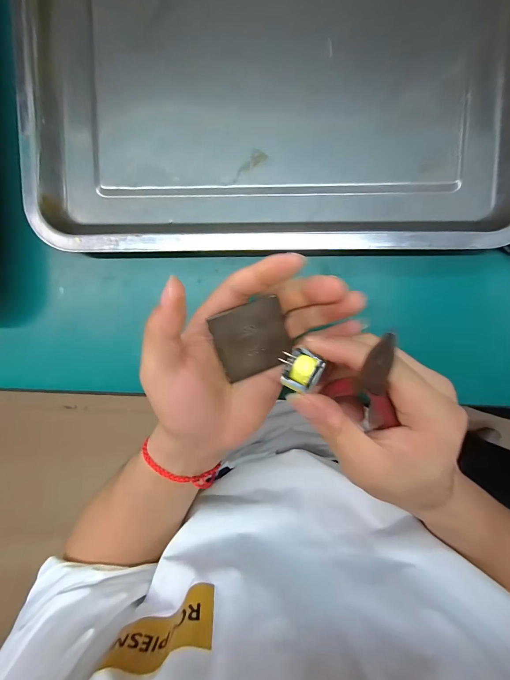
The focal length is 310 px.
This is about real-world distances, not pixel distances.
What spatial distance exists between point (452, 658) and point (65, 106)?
468 mm

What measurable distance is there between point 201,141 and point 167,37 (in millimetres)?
84

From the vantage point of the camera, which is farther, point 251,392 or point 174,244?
point 174,244

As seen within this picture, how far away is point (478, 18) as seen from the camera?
0.756 feet

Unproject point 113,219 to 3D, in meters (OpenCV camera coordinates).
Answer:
(-0.119, -0.102, 0.264)

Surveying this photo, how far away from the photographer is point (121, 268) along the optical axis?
265mm

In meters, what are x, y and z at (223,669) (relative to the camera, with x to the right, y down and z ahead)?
(-0.018, 0.184, 0.174)

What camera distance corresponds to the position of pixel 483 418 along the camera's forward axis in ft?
3.467

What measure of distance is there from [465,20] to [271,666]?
17.59 inches

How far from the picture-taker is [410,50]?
0.788 ft

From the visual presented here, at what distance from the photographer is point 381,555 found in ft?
0.877

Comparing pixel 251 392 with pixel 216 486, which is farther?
pixel 216 486

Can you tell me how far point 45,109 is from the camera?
0.246 meters

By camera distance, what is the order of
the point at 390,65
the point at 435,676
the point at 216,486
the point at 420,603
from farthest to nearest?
1. the point at 216,486
2. the point at 390,65
3. the point at 420,603
4. the point at 435,676

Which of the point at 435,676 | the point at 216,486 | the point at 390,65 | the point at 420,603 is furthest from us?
the point at 216,486

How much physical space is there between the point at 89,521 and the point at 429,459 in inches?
11.66

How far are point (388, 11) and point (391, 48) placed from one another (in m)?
0.028

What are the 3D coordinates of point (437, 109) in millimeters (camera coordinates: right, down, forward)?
(142, -179, 243)

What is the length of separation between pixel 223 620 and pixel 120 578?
12.1 cm

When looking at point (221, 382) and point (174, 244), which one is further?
point (174, 244)

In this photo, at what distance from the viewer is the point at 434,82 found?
0.792 feet

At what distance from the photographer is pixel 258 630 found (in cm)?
19.2

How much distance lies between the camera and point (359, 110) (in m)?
0.247
